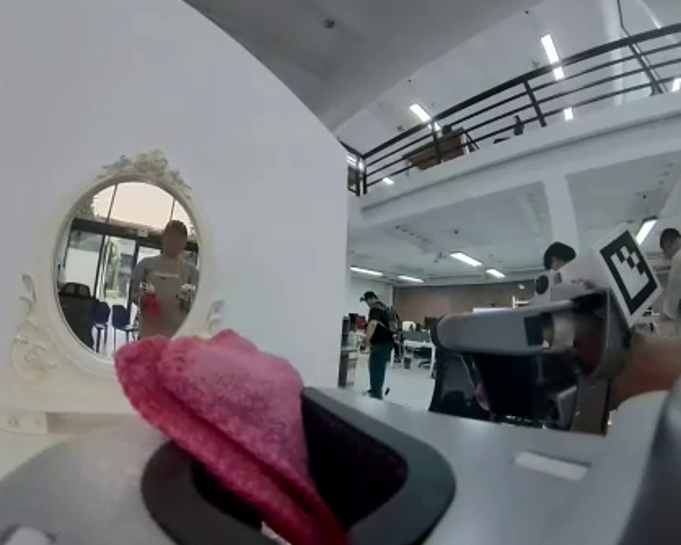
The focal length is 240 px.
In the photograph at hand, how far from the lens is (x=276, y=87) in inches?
41.27

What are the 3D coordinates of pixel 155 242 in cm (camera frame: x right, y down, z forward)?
(-61.9, -10.2, 67.2)

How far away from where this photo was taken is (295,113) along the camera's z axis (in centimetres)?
112.9

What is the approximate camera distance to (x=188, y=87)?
2.361 feet

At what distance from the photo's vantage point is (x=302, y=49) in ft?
12.069

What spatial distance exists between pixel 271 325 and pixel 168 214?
58.2cm

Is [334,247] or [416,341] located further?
[416,341]

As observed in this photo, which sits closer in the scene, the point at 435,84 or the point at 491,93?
the point at 491,93

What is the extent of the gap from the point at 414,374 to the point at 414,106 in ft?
19.383

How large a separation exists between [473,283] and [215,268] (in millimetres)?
7298

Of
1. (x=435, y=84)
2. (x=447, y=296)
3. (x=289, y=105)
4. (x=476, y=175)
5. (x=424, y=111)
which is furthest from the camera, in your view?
(x=447, y=296)

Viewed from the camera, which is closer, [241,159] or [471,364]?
[471,364]

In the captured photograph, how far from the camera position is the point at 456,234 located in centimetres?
446.3

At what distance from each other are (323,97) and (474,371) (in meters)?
6.077

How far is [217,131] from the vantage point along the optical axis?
81.3 centimetres

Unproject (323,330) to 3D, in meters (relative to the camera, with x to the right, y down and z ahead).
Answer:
(-0.077, 0.276, 1.149)

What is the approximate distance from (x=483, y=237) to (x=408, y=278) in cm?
230.3

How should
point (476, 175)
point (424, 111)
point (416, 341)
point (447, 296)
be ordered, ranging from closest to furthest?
point (476, 175) → point (424, 111) → point (416, 341) → point (447, 296)

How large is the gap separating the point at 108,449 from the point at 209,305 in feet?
1.764

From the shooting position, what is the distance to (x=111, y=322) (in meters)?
0.554

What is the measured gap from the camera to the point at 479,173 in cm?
246.7

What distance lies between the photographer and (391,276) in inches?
247.42

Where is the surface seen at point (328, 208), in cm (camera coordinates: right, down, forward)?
(-5.7, -33.2, 123.5)
